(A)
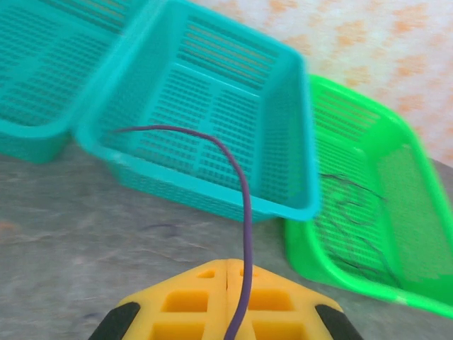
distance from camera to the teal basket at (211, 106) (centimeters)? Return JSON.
{"value_cm": 48.6}
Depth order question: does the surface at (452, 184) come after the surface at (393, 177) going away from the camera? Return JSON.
{"value": true}
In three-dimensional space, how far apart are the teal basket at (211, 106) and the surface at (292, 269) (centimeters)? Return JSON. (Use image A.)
{"value_cm": 29.2}
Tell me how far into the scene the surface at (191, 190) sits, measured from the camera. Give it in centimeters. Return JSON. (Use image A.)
{"value_cm": 26.1}
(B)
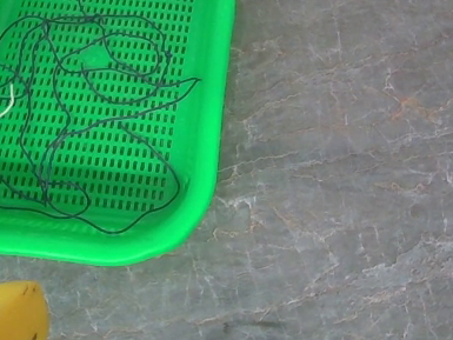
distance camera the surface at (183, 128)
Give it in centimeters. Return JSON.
{"value_cm": 41.4}
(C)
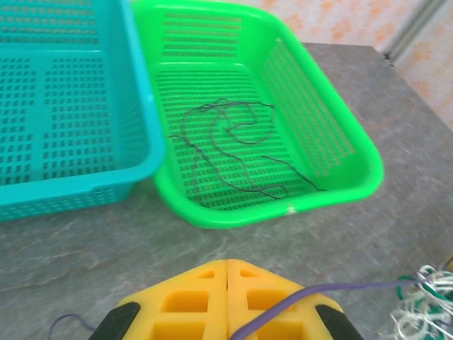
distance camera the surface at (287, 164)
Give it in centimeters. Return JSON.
{"value_cm": 40.6}
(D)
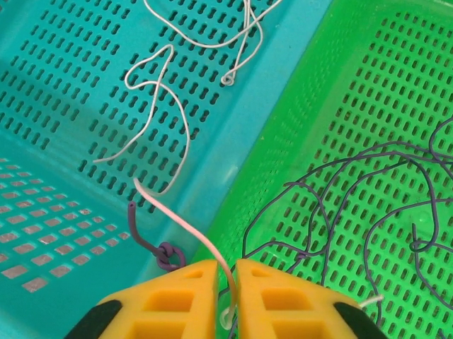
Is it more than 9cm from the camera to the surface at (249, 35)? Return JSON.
{"value": true}
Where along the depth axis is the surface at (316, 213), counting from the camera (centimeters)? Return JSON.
{"value_cm": 19.1}
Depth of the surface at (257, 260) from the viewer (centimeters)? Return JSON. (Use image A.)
{"value_cm": 36.2}
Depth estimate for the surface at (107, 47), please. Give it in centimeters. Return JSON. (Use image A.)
{"value_cm": 47.2}
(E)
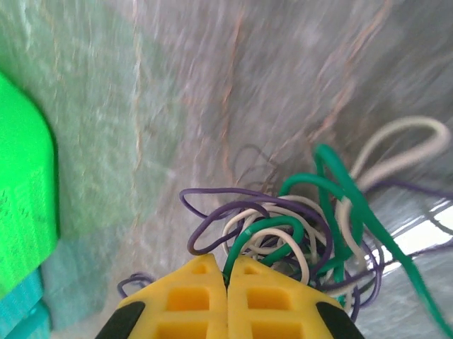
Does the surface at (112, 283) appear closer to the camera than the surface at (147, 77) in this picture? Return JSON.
{"value": false}
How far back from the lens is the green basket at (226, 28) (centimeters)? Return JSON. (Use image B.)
{"value_cm": 33.6}
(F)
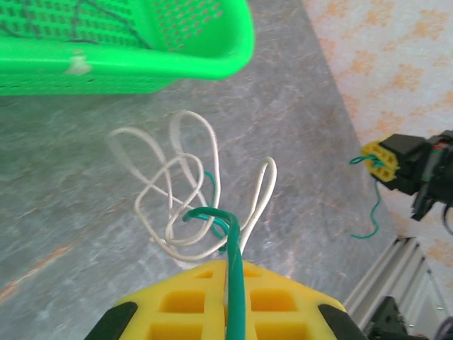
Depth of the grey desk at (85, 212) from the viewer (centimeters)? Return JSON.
{"value_cm": 20.0}
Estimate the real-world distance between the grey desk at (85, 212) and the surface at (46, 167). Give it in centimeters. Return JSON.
{"value_cm": 4.1}
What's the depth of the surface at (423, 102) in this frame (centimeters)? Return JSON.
{"value_cm": 53.2}
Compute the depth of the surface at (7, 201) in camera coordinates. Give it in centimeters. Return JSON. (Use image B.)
{"value_cm": 40.0}
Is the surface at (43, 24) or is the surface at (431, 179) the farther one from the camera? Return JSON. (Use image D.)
{"value": "surface at (43, 24)"}
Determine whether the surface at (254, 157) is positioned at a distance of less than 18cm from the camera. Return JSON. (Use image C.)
{"value": false}
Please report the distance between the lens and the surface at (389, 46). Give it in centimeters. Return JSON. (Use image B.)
{"value_cm": 44.0}
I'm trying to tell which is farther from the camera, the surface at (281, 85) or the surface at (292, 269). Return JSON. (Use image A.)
{"value": "surface at (281, 85)"}
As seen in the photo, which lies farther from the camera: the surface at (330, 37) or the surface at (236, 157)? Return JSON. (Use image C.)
{"value": "surface at (330, 37)"}
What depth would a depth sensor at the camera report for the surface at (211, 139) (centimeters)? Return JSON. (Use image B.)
{"value_cm": 31.5}
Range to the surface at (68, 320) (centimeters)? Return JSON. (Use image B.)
{"value_cm": 38.2}
